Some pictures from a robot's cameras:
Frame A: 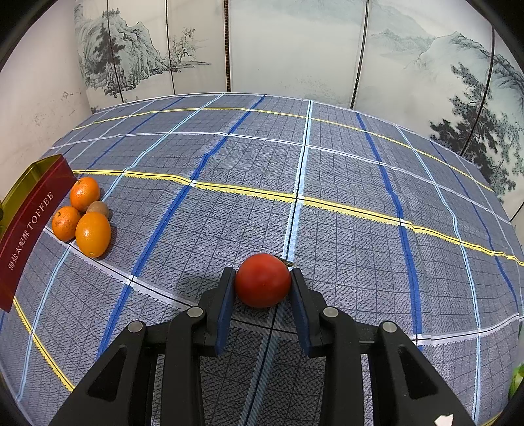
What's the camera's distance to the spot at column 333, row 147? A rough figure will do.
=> The camera is 241 mm from the spot at column 333, row 147.
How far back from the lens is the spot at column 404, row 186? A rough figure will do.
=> Looks like 197 mm.
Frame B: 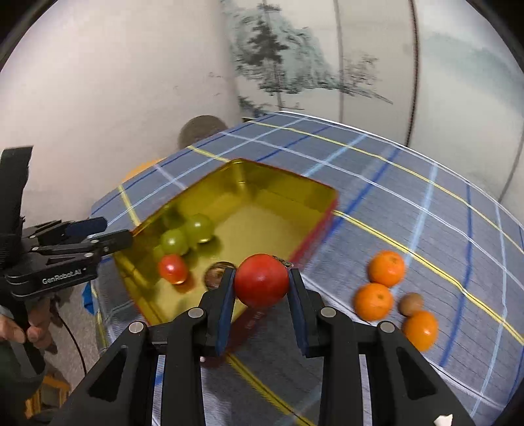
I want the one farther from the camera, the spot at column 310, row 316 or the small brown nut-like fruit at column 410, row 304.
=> That would be the small brown nut-like fruit at column 410, row 304.
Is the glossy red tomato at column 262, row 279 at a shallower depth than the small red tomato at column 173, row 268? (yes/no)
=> yes
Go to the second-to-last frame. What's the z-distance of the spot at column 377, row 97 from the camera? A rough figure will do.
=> That's 537 mm.
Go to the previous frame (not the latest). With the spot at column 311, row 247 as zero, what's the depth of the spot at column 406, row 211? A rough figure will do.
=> by 25 mm
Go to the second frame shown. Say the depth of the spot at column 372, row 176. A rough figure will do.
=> 316 mm or so.
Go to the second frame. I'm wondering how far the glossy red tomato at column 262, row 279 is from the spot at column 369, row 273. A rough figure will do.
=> 143 mm or so.
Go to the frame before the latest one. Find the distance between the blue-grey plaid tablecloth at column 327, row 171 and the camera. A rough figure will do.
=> About 205 mm from the camera.
